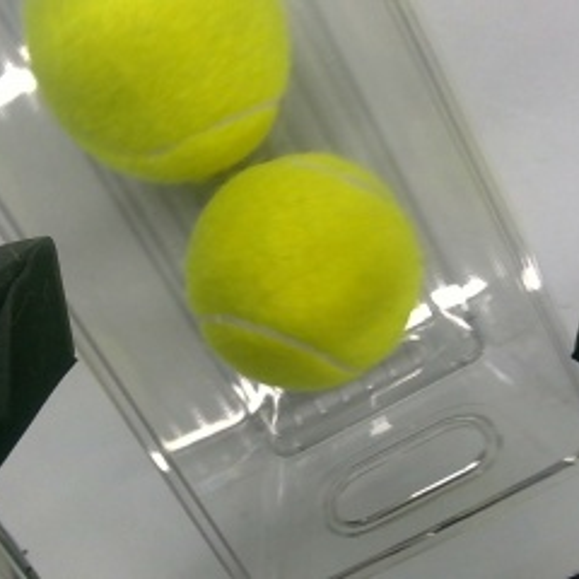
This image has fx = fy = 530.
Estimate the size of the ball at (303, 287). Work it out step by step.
Actual size ≈ 6.5 cm
Opposite edges: (303, 155), (303, 389)
Size in the image = 389 - 155 = 234 px
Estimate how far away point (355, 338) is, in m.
0.140
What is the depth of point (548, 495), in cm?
21.2
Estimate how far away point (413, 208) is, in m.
0.185
